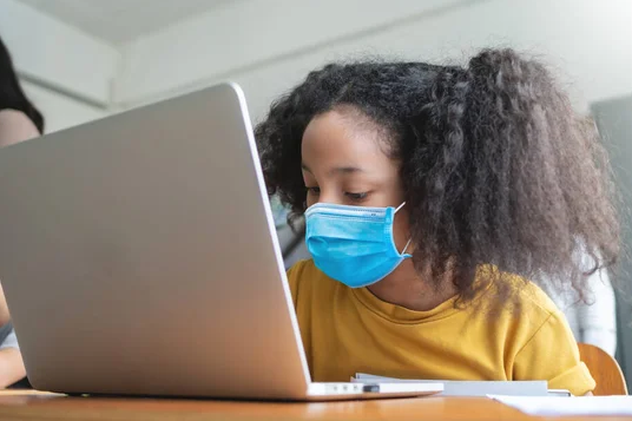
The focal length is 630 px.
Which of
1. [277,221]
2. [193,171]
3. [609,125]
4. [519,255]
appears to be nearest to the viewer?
[193,171]

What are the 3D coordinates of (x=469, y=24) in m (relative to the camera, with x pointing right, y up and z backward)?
(0.61, 0.74, -2.48)

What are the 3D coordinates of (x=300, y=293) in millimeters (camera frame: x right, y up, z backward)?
(-30, -155, -1170)

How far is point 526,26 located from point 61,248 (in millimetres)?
2142

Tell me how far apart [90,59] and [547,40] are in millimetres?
2430

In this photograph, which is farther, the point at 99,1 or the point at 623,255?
the point at 99,1

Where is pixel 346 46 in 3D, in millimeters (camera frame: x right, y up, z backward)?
(133, 726, -2775)

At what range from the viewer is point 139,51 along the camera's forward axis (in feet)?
11.7

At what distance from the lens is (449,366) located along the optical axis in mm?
935

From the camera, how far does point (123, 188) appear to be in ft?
1.89

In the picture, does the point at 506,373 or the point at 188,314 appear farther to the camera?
the point at 506,373

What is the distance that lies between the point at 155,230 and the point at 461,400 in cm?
32

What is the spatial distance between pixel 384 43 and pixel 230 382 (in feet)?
7.47

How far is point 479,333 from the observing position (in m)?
0.95

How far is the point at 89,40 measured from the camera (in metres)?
3.49

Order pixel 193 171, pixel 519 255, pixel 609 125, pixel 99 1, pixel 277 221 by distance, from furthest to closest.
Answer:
pixel 99 1, pixel 277 221, pixel 609 125, pixel 519 255, pixel 193 171

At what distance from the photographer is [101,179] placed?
0.59 m

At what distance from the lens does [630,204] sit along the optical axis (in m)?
1.90

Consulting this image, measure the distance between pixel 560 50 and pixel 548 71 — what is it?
54.5 inches

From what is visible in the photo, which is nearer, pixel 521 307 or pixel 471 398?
pixel 471 398

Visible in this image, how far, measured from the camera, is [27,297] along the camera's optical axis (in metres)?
0.68

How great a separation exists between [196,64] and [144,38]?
1.58ft

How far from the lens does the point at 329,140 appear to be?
983mm
